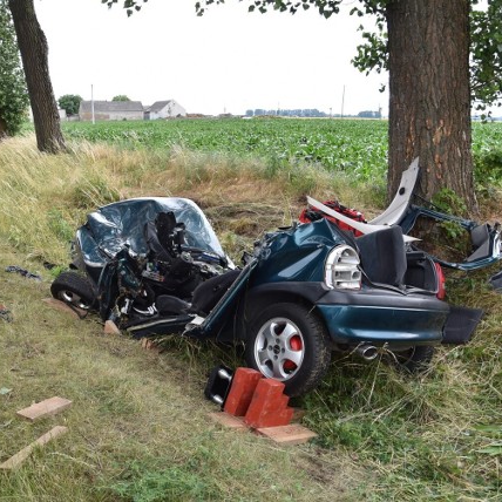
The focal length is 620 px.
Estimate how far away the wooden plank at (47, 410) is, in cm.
358.2
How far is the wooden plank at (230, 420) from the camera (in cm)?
379.1
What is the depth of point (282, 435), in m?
3.643
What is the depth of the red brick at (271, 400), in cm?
372.7
